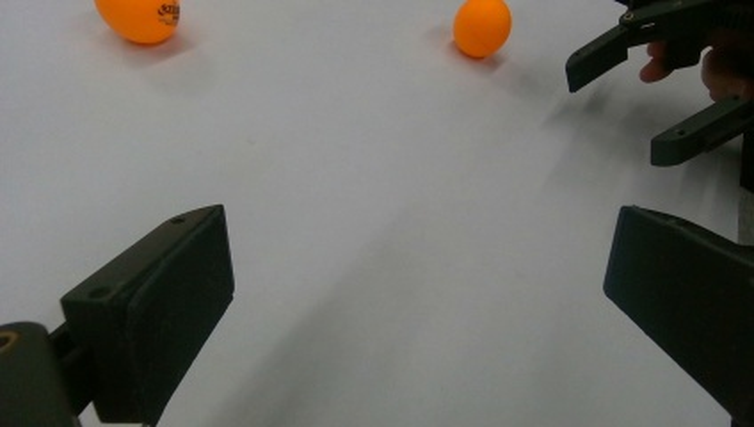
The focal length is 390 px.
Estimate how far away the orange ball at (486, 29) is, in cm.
26.2
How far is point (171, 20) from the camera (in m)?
0.208
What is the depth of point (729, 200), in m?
0.248
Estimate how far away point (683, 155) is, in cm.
18.5
